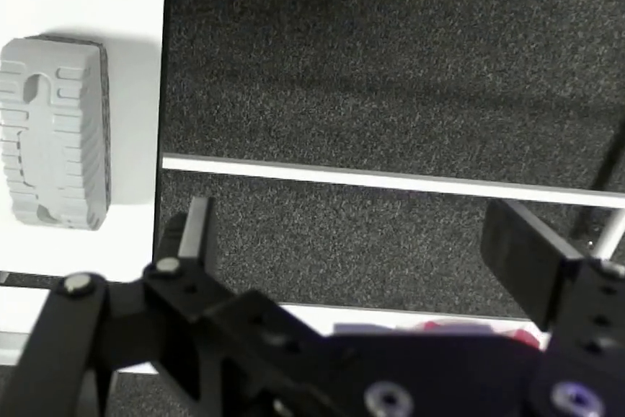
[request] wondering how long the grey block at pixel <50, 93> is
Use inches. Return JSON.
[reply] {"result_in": 5.2}
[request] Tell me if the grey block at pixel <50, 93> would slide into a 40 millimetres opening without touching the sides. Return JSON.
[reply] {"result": false}
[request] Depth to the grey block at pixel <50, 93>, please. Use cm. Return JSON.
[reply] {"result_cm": 30.4}
